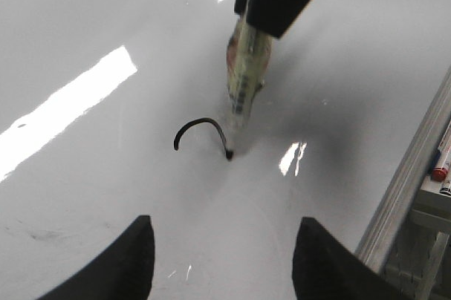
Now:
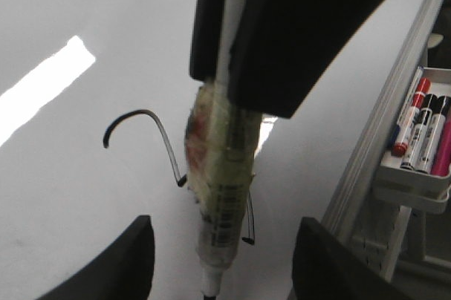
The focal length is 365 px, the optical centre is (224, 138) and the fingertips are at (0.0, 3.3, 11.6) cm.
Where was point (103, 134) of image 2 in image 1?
[174, 138]
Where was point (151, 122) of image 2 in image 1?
[214, 129]
